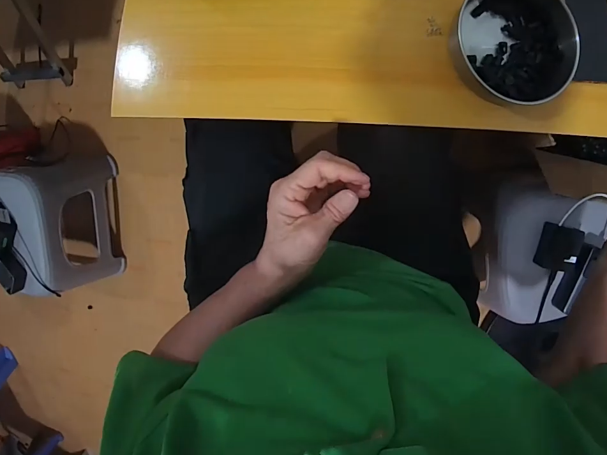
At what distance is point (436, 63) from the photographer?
0.349m

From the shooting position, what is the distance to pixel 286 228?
1.031 feet

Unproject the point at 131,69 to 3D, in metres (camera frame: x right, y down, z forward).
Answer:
(-0.203, -0.160, 0.387)

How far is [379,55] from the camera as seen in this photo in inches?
13.99

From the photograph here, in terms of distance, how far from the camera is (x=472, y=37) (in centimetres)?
34.2

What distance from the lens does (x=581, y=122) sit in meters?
0.346

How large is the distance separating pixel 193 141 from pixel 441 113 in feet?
1.111

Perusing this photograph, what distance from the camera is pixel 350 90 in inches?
14.33

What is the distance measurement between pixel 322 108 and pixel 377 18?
108 mm

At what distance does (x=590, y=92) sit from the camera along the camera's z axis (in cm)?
33.4

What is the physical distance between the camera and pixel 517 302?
61.7 centimetres

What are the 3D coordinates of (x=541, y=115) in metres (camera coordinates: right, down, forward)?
(0.251, -0.115, 0.350)

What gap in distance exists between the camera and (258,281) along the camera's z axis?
1.105ft

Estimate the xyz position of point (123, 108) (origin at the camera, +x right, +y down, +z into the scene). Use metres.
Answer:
(-0.209, -0.118, 0.394)
